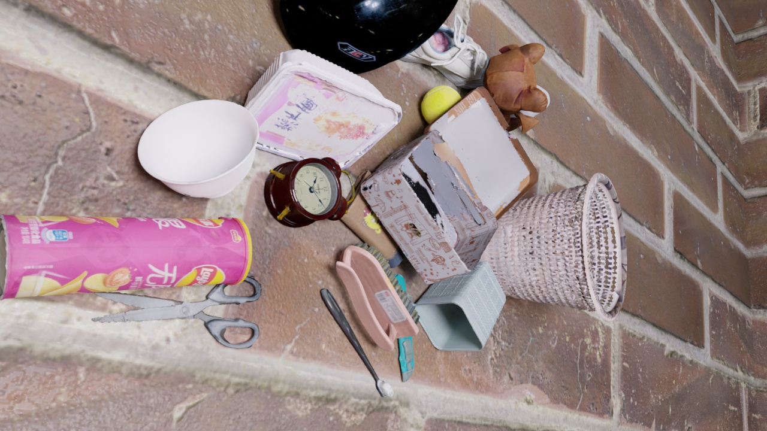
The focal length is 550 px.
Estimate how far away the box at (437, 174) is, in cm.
79.2
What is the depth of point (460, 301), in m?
0.78
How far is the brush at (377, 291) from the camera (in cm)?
71.5
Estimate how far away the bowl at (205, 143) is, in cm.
56.8
